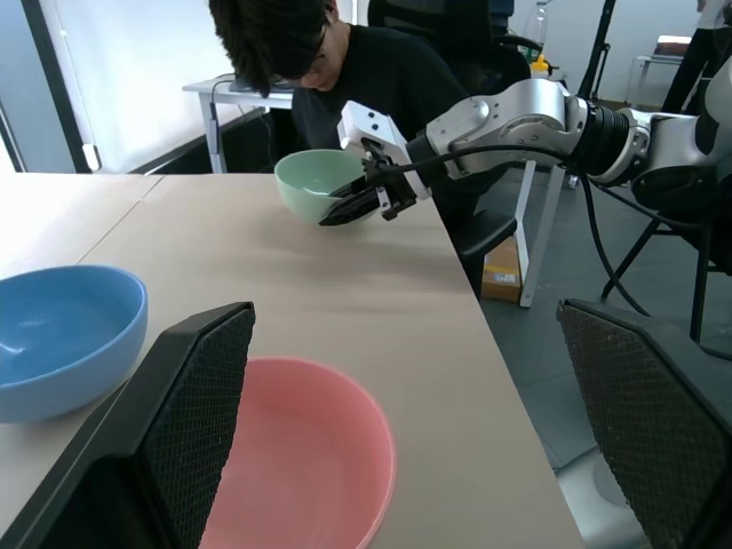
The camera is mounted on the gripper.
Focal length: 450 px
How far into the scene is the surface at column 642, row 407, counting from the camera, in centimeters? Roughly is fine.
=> Around 7 centimeters.
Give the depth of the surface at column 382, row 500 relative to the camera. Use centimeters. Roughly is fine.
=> Around 19 centimeters.
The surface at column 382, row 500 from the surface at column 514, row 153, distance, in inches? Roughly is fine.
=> Around 12 inches.
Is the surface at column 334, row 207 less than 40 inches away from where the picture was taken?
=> Yes.
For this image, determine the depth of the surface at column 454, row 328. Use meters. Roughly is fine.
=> Around 0.37 meters.
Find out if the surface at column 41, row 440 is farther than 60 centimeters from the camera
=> No.
